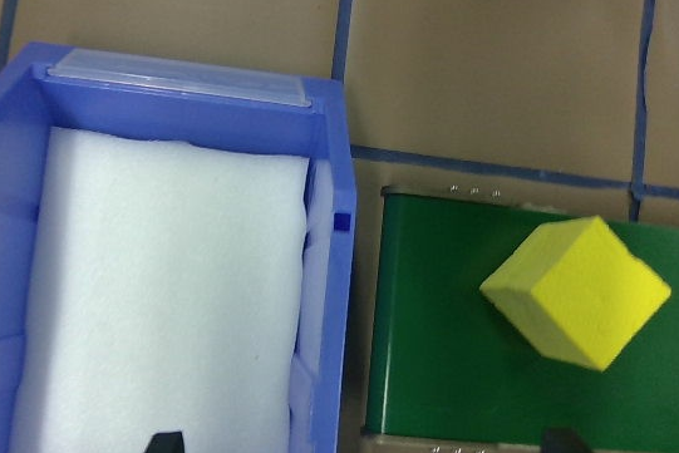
For the yellow block, the width is 8.2 centimetres.
The yellow block at pixel (577, 291) and the bin at pixel (335, 348) sit about 13.4 centimetres from each other.
